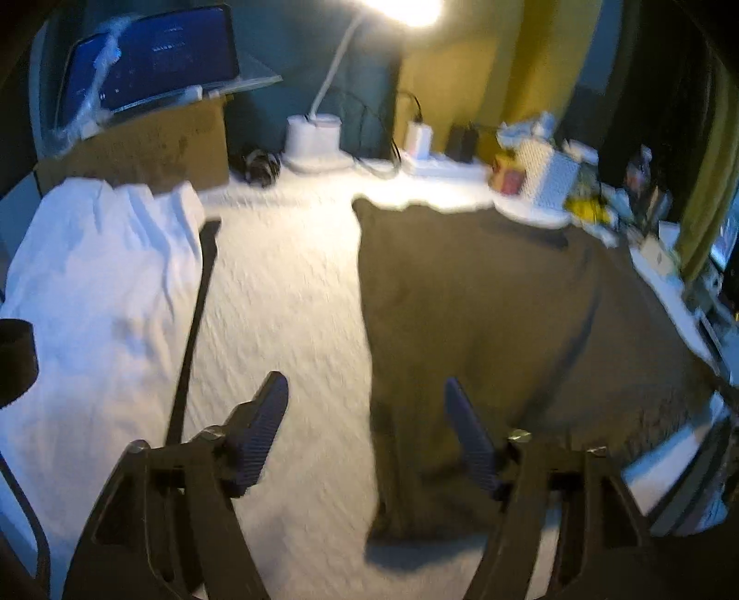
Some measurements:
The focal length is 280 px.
Comparing how far the surface at (137, 255) and the surface at (366, 522) are from the camera, the farther is the surface at (137, 255).
Between the surface at (362, 298) and the surface at (542, 204), the greater distance from the camera belongs to the surface at (542, 204).
Between the surface at (358, 309) and the surface at (362, 298), the distance is 1.2 cm.
Looking through the camera, the surface at (360, 355) is about 18.5 cm away.
Of the surface at (358, 309) and the surface at (257, 500), the one sitting further away is the surface at (358, 309).
The vector from the surface at (542, 204) to the surface at (137, 255) has a length of 59.3 cm.
